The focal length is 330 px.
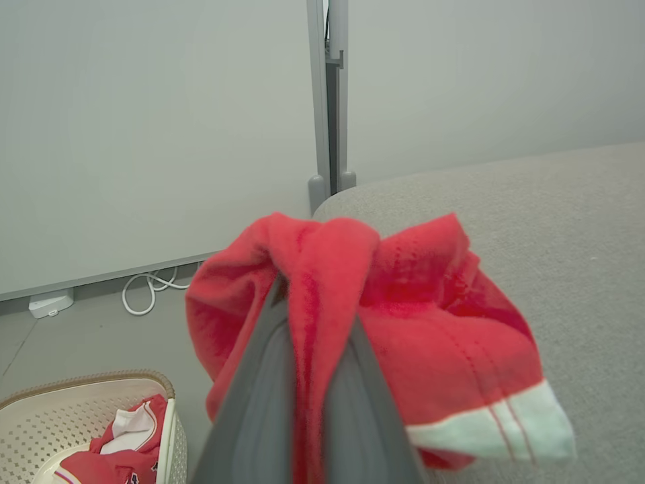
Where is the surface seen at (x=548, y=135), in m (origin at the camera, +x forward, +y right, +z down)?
(0.882, 0.609, -0.287)

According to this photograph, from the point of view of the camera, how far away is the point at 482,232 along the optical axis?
1.161 ft

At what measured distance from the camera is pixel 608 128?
91.5cm

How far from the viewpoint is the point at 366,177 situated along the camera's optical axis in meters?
0.830

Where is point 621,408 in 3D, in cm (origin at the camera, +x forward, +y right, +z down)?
(20.3, 18.9, 10.5)

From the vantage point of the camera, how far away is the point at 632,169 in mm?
453

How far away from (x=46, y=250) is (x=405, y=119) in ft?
2.866

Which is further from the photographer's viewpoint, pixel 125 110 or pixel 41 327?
pixel 41 327

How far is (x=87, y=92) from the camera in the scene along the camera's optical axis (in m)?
0.565

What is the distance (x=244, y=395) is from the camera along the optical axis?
2.39 inches

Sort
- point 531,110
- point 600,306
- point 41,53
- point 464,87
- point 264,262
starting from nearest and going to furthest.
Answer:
point 264,262 < point 600,306 < point 41,53 < point 464,87 < point 531,110

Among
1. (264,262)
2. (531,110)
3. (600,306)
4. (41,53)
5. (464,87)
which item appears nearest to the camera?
(264,262)

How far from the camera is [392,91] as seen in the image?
714mm

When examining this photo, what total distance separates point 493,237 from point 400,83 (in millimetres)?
497

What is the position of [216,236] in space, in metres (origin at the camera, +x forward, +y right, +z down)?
(0.808, -0.264, -0.015)

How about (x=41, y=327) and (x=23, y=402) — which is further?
(x=41, y=327)

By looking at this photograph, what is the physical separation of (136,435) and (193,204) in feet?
1.519

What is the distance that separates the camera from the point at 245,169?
73.0cm

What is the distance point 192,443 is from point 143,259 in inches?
17.61

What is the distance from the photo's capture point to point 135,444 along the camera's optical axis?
18.48 inches

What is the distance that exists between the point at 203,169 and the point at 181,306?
0.339 meters

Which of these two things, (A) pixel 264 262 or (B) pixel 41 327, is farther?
(B) pixel 41 327

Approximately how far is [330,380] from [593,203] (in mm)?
452
